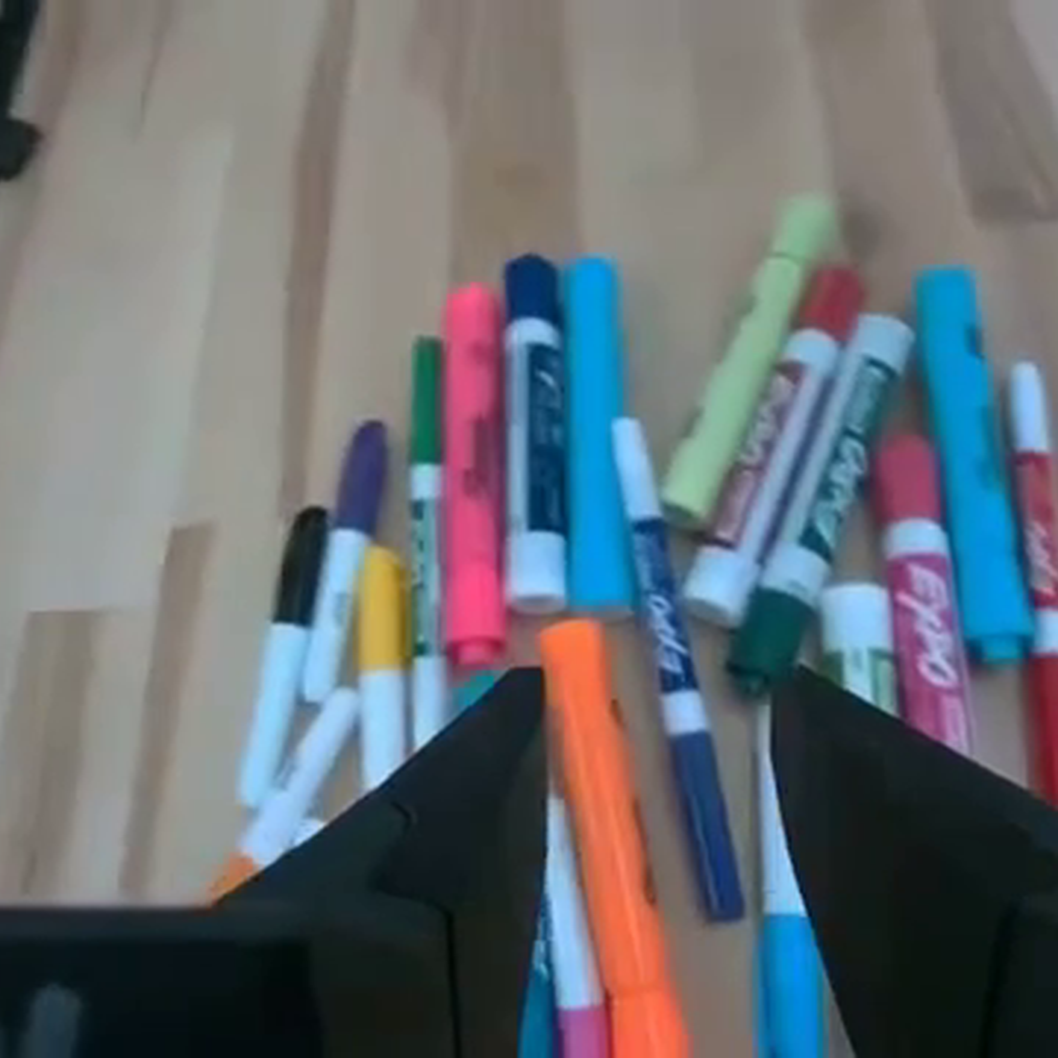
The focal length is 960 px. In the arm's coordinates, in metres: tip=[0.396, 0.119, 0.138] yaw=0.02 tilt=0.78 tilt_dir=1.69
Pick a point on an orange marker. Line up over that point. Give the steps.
Orange marker: at (601, 824)
Spot straight below the gripper: (669, 840)
Gap right in the image ≈ -0.017 m
Gap up in the image ≈ 0.002 m
Image right, in the arm's axes = (cos(yaw), sin(yaw)) = (cos(0.02), sin(0.02)) = (1.000, 0.020)
Image up, in the arm's axes = (-sin(yaw), cos(yaw)) = (-0.020, 1.000)
Move = gap right * image right + gap up * image up = -0.017 * (1.000, 0.020) + 0.002 * (-0.020, 1.000) = (-0.017, 0.002) m
New position = tip + move = (0.396, 0.119) + (-0.017, 0.002) = (0.379, 0.121) m
Distance to move = sqrt((-0.017)^2 + 0.002^2) = 0.017 m
Lined up already (within 0.02 m)? 0.017 < 0.02, so yes
